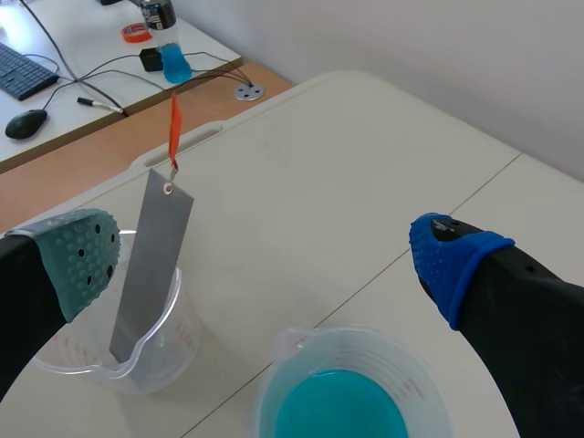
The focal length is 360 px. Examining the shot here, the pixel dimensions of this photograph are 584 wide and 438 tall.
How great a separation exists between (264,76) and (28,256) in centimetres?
91.0

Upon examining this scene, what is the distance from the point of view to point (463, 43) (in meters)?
0.50

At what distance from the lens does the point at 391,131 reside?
0.42m

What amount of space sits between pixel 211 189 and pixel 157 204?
6.21 inches

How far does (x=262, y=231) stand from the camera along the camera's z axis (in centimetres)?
33.9

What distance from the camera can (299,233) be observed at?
335 millimetres

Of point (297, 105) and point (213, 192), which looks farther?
point (297, 105)

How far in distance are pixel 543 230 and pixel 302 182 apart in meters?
0.23

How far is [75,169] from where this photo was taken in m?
0.73

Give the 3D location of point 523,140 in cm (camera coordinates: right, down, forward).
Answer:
(32.6, -11.1, 51.0)

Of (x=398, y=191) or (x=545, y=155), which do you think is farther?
(x=545, y=155)

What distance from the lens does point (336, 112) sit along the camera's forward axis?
1.457ft

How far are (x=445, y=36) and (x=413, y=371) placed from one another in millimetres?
504

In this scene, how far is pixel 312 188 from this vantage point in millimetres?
370

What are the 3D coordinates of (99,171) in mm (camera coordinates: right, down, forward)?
(-403, -93, 723)

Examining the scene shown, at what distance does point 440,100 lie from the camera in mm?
584

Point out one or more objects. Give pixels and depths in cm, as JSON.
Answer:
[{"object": "blue solution", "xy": [339, 408], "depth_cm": 22.4}, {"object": "side desk", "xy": [66, 122], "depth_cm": 81.3}, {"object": "plate", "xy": [151, 265], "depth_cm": 22.7}]

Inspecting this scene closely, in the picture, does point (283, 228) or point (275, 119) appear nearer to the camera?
point (283, 228)
